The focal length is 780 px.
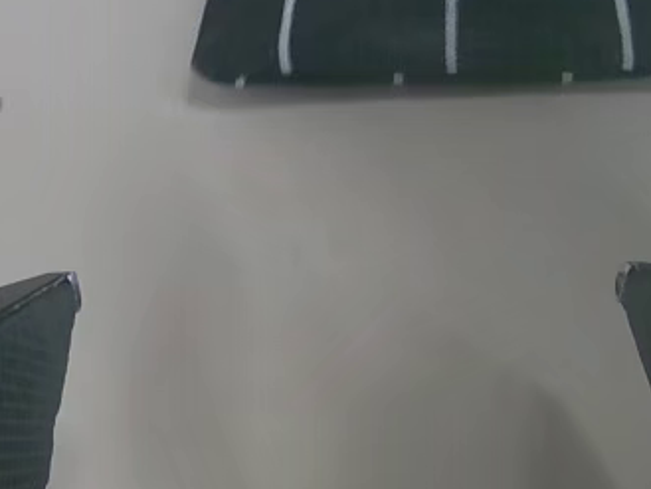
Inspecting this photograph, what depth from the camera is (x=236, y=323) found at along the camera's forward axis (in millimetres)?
136

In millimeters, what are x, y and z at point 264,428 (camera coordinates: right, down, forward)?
(-10, 29, 124)

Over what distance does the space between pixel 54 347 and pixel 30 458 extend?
0.047 ft

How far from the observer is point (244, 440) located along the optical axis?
12.4cm

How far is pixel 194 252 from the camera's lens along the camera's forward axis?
148mm

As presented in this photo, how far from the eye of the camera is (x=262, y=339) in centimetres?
13.4

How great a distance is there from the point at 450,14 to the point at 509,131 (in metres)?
0.03

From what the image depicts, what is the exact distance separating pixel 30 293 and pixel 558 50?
0.11 metres

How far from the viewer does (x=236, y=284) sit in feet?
0.47

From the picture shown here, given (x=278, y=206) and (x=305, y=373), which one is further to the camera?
(x=278, y=206)

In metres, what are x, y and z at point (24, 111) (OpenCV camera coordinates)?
(-0.070, -0.031, 0.179)

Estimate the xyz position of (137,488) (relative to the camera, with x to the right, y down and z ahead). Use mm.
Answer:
(-29, 38, 120)

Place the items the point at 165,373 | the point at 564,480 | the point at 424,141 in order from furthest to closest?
the point at 424,141 → the point at 165,373 → the point at 564,480

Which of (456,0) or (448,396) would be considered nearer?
(448,396)

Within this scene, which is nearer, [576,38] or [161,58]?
[576,38]

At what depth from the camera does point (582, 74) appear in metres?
0.16

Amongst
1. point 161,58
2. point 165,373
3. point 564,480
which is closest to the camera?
point 564,480

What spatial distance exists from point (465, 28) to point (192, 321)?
7.9 cm

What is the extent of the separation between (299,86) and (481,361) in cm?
7.6

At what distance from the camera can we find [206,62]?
0.17m

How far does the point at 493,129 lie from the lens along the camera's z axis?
154 mm

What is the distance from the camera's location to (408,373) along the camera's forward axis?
0.13 m

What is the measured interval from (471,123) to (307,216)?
3.8 cm
